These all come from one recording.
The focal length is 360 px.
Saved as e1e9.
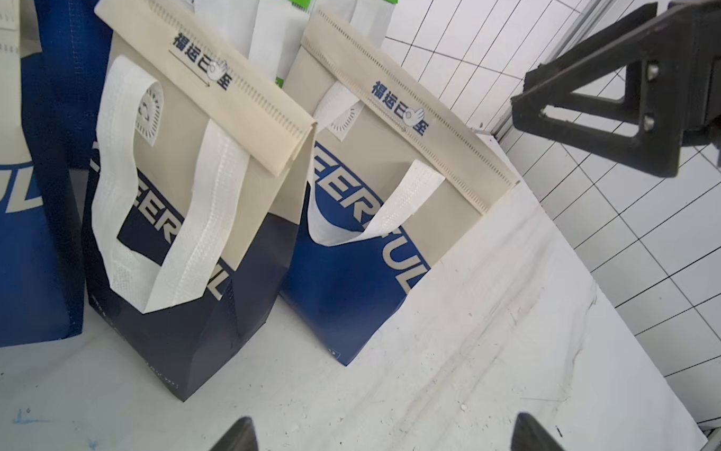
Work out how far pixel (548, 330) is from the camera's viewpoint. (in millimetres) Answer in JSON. {"value_mm": 567}
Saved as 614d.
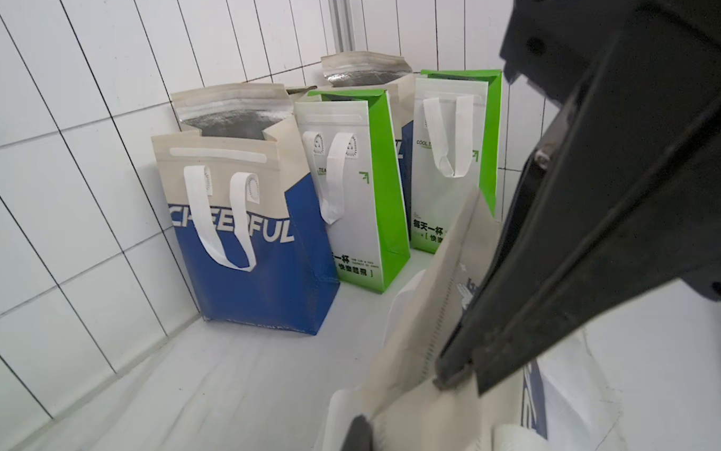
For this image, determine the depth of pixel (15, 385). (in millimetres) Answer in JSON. {"value_mm": 440}
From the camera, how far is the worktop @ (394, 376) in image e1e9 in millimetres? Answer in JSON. {"value_mm": 407}
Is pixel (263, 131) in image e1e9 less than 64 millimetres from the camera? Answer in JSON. {"value": false}
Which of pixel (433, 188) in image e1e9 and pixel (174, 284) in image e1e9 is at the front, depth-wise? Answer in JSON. {"value": "pixel (174, 284) in image e1e9"}
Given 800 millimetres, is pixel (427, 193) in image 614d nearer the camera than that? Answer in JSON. {"value": true}
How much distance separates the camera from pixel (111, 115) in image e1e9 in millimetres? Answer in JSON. {"value_mm": 172}
